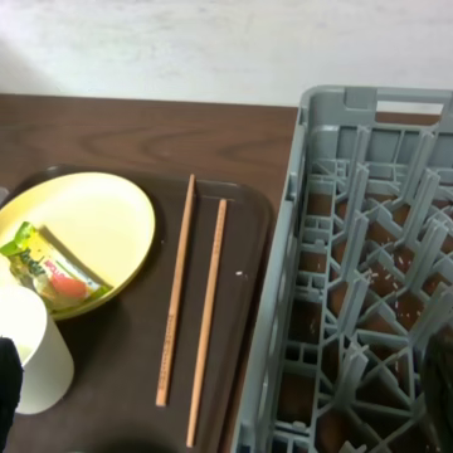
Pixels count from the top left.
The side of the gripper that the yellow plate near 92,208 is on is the left.
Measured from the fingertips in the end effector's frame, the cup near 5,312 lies 0.15 metres left, 0.11 metres down and 0.17 metres forward.
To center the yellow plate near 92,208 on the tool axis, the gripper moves 0.14 metres left and 0.10 metres down.
